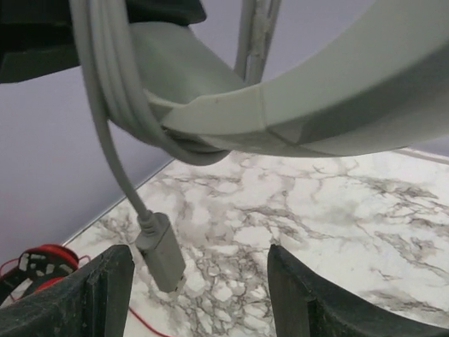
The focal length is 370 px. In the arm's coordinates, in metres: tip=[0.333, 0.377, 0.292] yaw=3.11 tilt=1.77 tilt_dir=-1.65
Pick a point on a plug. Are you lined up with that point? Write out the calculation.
Plug: pixel (157, 245)
Spot straight below the gripper: (198, 253)
Offset right in the image: about -0.013 m
Offset up in the image: about -0.003 m
Image right, in the arm's axes = (cos(yaw), sin(yaw)) = (cos(3.11), sin(3.11)) = (-1.000, 0.032)
Image up, in the arm's axes = (-sin(yaw), cos(yaw)) = (-0.032, -1.000)
Move = offset right * image right + offset up * image up = -0.013 * (-1.000, 0.032) + (-0.003) * (-0.032, -1.000) = (0.013, 0.003) m
New position = tip + move = (0.333, 0.377) + (0.013, 0.003) = (0.346, 0.380) m
Length of the move = sqrt(0.013^2 + 0.003^2) = 0.013 m
Lined up (within 0.02 m)? 0.013 < 0.02, so yes
